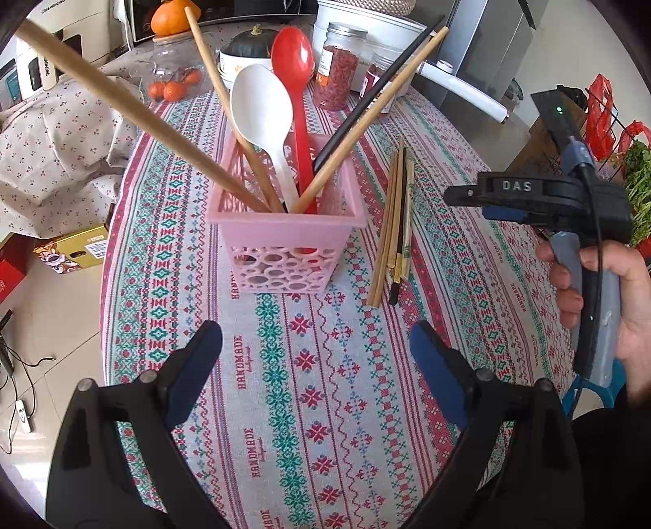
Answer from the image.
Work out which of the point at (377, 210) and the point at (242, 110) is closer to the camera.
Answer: the point at (242, 110)
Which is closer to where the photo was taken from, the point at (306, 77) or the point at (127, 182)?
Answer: The point at (306, 77) is nearer.
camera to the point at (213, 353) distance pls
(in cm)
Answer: 9.7 cm.
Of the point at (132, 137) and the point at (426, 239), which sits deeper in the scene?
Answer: The point at (132, 137) is farther.
